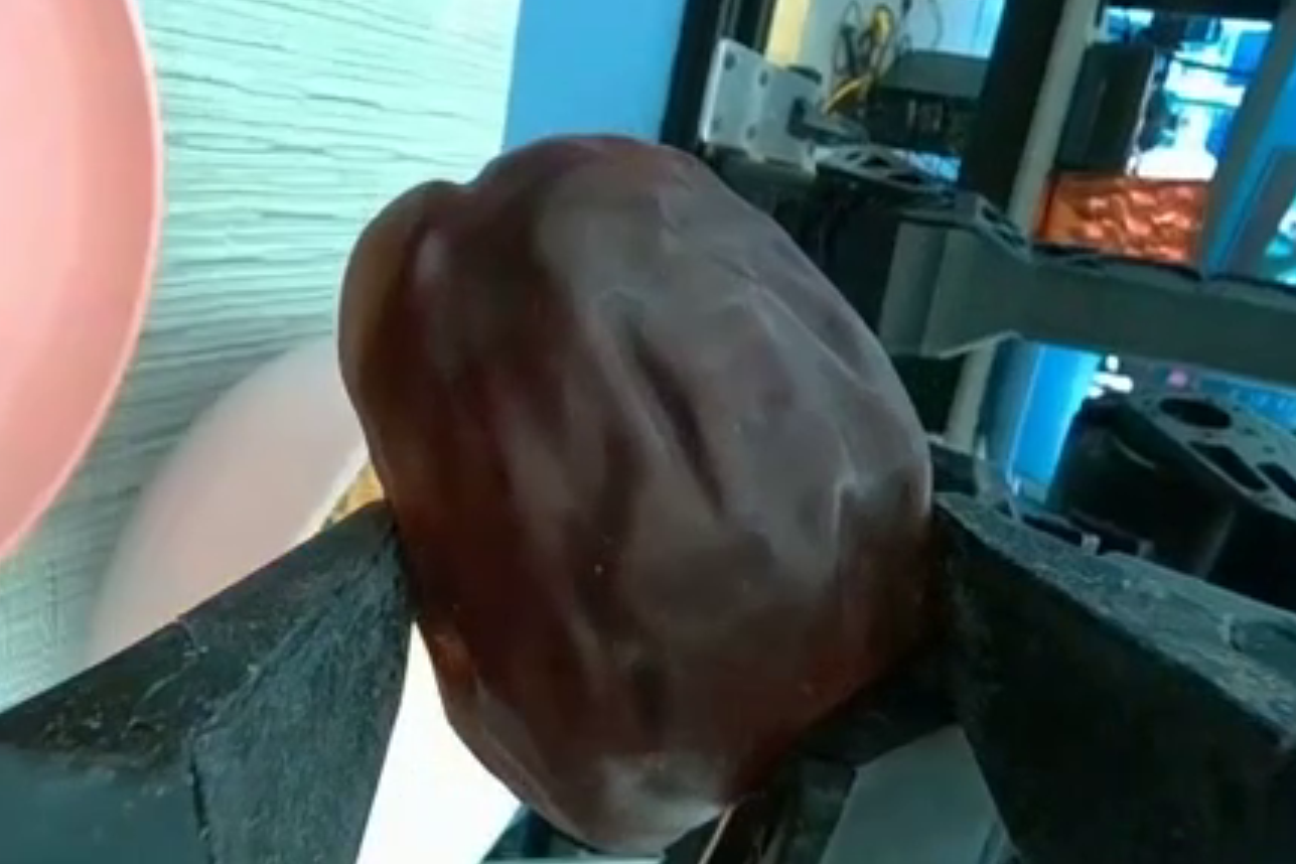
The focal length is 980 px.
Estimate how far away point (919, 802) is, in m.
0.103
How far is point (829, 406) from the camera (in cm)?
9.9
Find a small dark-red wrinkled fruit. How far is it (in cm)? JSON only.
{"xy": [638, 418], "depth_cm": 9.2}
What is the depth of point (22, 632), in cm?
24.7
